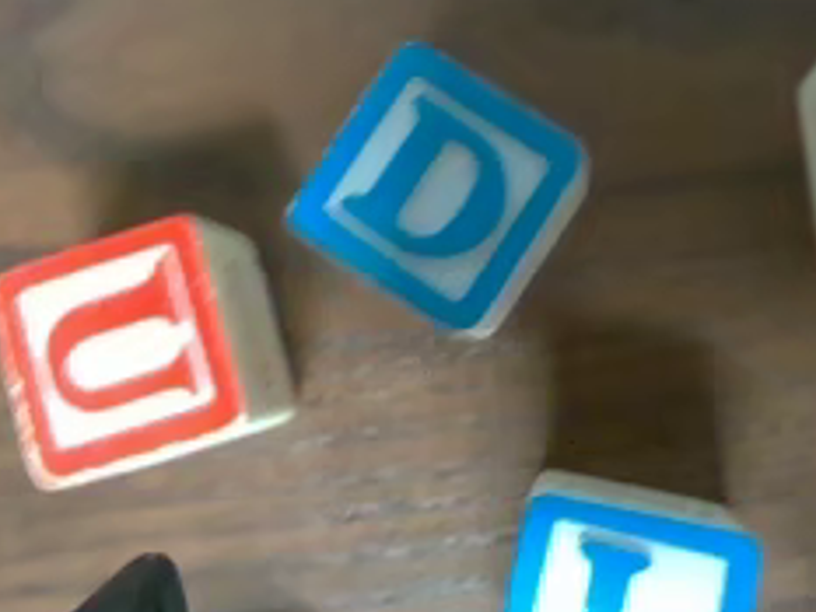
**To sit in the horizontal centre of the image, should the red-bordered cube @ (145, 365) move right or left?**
right

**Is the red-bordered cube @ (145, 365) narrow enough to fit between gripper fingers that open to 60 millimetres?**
Yes

